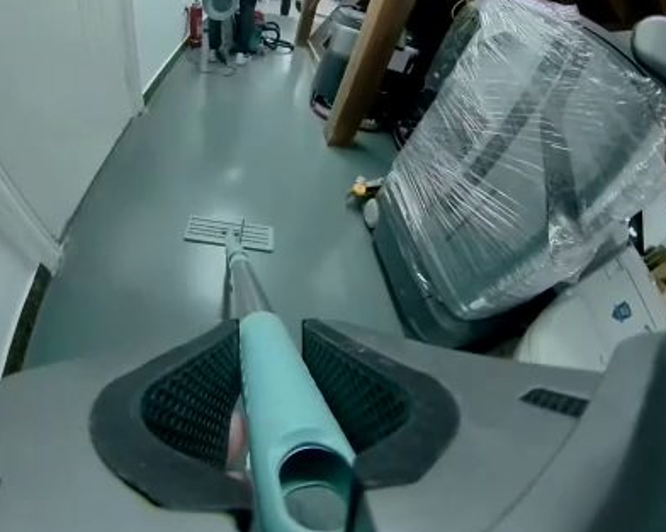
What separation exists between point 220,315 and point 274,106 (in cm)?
169.3

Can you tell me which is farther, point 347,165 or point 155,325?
point 347,165

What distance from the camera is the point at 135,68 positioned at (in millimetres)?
936

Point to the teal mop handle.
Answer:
[272, 403]

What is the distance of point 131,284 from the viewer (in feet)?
2.822

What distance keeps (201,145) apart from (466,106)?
1.422 meters

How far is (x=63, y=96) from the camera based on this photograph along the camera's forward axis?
49.6 centimetres

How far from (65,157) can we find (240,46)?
7.427 feet

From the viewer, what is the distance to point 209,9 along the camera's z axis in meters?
1.314

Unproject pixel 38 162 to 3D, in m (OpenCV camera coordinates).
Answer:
(-1.039, -0.306, 0.484)

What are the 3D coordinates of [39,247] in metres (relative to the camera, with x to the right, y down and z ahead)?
(-1.072, 0.009, 0.583)

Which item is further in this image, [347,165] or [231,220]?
[347,165]

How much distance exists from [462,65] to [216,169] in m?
1.301

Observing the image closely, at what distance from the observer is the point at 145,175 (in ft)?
3.523

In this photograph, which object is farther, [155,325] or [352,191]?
[352,191]

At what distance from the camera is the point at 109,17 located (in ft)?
1.765

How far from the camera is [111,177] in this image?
98.0 centimetres

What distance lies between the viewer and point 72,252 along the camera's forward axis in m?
0.772
